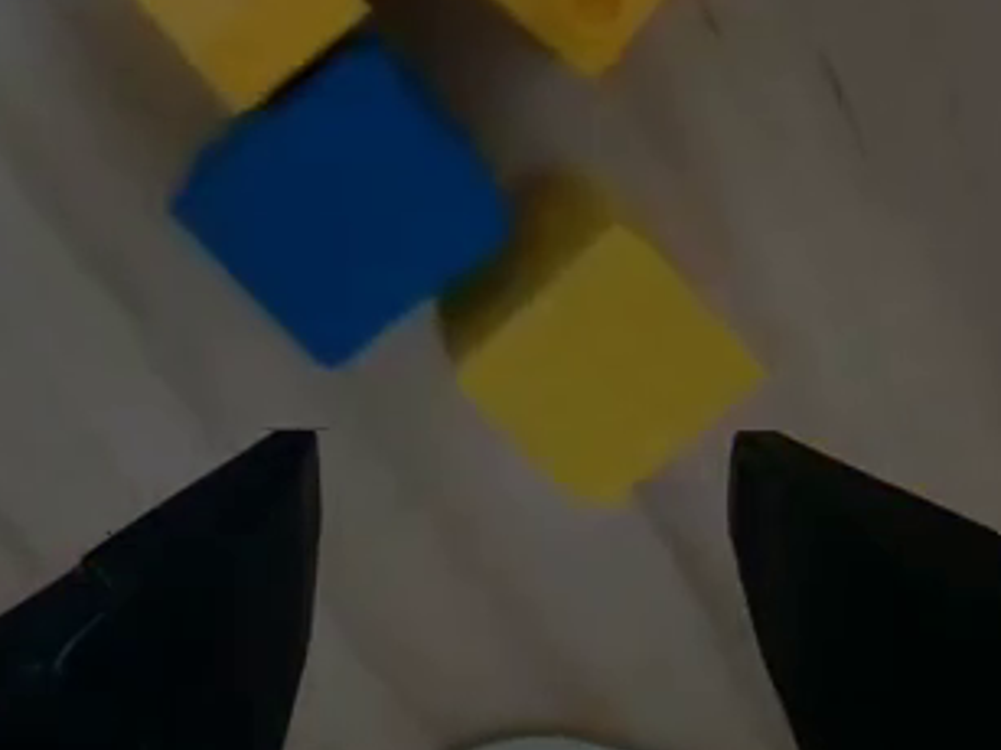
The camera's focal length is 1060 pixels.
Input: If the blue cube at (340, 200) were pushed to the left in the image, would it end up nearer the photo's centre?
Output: no
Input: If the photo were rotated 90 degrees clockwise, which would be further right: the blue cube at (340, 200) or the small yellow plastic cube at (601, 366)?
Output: the blue cube
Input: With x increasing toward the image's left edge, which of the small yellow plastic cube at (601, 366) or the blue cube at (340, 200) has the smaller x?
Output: the small yellow plastic cube
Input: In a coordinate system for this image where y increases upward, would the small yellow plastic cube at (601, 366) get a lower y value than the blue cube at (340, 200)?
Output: yes
